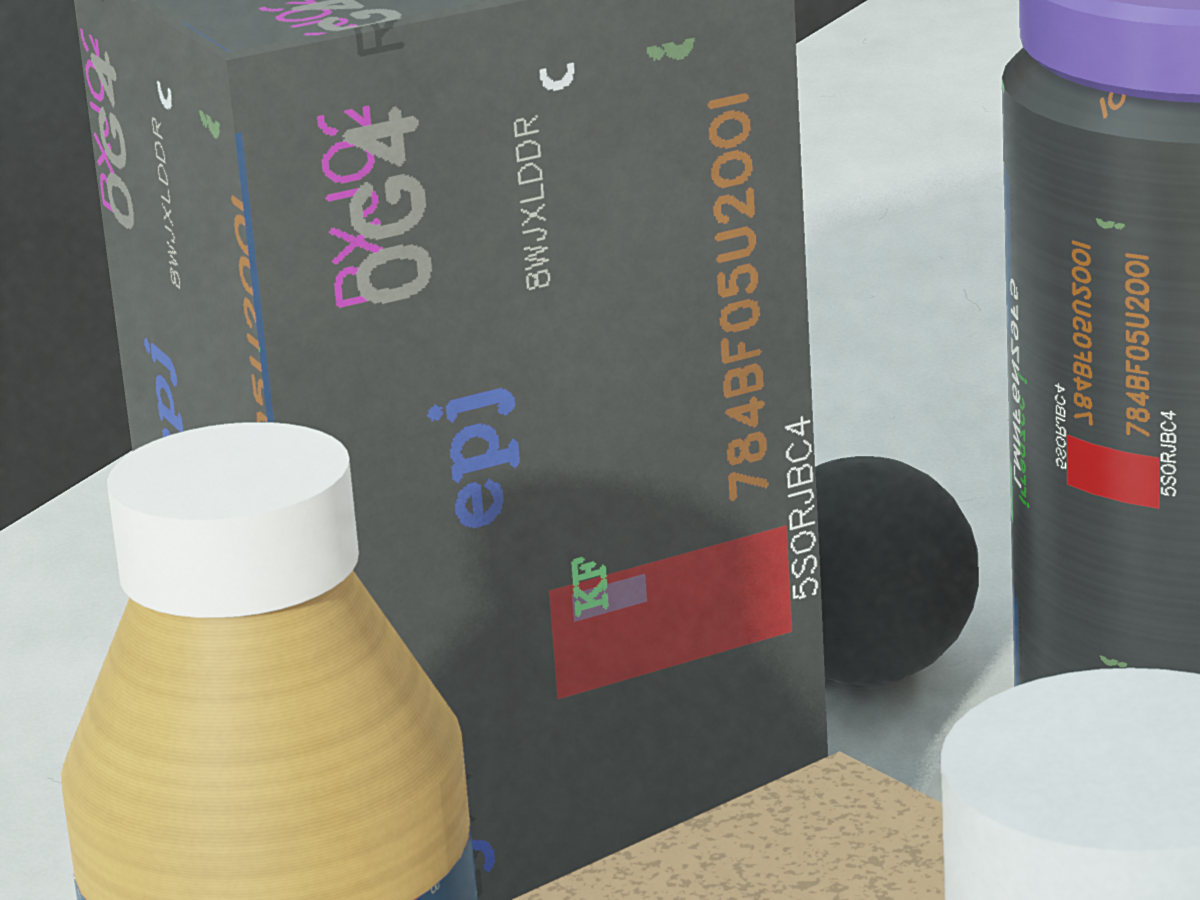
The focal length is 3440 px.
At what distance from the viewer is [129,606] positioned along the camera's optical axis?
431 millimetres

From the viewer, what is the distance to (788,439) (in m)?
0.548

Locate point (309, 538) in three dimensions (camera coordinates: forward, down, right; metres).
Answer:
(0.419, 0.011, -0.035)

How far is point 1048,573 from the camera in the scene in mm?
586

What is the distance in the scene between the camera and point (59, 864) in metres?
0.603

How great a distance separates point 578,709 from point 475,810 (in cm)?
2.3

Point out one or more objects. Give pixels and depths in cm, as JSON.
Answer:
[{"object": "ball", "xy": [890, 569], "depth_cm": 62.1}]

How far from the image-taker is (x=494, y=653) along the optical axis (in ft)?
1.759

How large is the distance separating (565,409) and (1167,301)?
0.326 ft

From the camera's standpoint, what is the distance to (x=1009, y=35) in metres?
1.028

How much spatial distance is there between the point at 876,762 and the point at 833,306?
0.230 meters

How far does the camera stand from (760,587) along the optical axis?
555 mm

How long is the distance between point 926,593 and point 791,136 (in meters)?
0.123

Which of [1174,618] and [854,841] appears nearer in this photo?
[854,841]

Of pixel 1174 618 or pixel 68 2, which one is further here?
pixel 68 2

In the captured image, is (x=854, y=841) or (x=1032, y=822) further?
(x=854, y=841)

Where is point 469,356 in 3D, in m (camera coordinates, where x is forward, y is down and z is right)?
(0.517, -0.014, -0.020)

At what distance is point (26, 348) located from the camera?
91.7 centimetres
